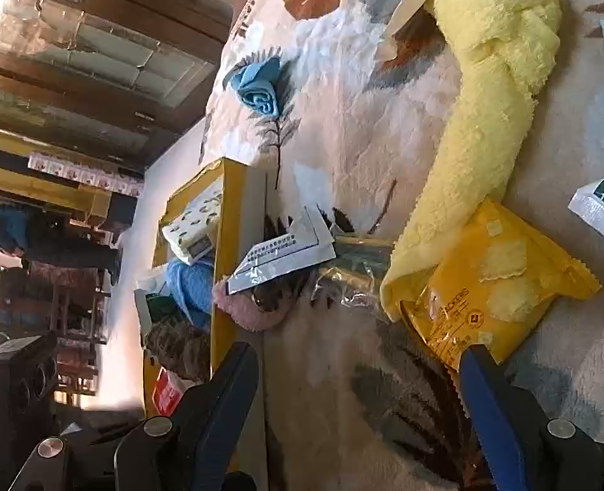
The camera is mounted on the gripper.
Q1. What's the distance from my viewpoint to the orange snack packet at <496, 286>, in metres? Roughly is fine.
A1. 0.14 metres

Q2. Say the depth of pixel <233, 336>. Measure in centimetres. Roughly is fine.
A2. 27 centimetres

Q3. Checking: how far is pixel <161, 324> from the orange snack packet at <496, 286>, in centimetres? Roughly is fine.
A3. 24 centimetres

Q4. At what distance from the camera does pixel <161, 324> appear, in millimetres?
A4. 283 millimetres

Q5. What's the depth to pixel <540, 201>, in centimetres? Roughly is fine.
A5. 15 centimetres

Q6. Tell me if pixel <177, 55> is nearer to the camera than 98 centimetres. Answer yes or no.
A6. no

